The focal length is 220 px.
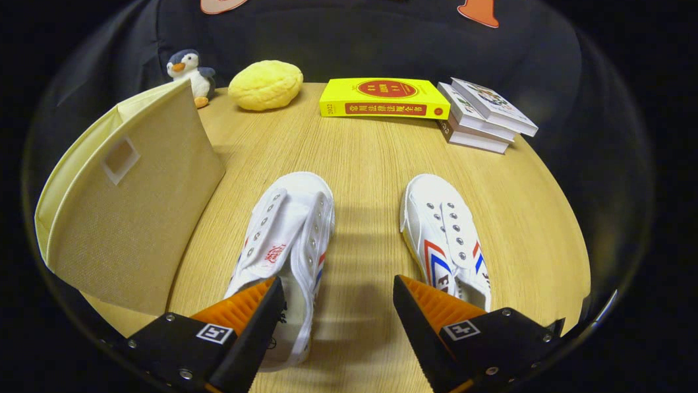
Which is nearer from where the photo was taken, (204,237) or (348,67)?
(204,237)

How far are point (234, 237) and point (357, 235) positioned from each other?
144 mm

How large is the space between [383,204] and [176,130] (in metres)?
0.26

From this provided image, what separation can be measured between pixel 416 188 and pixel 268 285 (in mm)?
190

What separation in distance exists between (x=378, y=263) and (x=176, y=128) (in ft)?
0.89

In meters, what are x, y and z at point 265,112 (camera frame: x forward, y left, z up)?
(0.421, 0.184, 0.215)

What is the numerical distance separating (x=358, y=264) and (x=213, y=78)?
2.108ft

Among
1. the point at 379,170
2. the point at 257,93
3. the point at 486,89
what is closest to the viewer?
the point at 379,170

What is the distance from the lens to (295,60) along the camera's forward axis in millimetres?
565

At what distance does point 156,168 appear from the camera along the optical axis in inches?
5.69

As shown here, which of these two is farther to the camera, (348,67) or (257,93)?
(348,67)

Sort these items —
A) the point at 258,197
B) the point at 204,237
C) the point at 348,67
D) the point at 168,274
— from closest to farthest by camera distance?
the point at 168,274 → the point at 204,237 → the point at 258,197 → the point at 348,67

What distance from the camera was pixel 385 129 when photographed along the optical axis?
1.292ft

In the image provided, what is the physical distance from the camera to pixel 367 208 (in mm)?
265

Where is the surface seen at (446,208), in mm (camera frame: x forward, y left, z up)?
(217, -105, -15)

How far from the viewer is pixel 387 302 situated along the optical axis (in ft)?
0.61

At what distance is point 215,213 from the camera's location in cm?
24.2

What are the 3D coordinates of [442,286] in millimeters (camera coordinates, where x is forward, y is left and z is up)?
(153, -78, -85)

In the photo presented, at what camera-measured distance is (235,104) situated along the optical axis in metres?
0.46

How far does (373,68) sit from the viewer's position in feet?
1.85

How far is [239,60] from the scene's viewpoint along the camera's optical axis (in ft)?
1.86

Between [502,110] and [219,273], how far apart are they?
0.58 metres

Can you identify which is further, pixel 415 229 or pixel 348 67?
pixel 348 67
